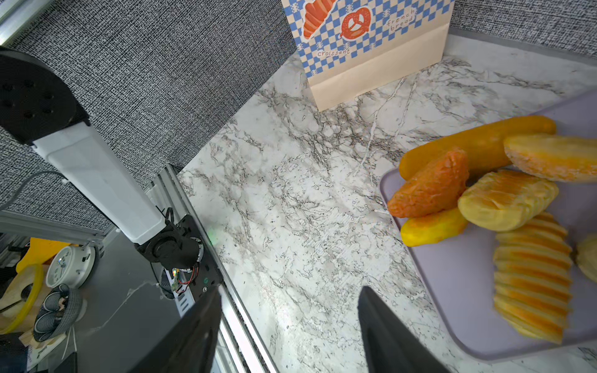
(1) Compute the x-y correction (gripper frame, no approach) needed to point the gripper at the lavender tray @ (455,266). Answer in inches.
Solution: 9.7 to the right; 6.2 down
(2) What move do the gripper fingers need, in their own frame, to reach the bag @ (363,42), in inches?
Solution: 5.7 to the right; 5.0 up; 15.7 forward
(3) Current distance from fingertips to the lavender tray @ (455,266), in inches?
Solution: 13.1
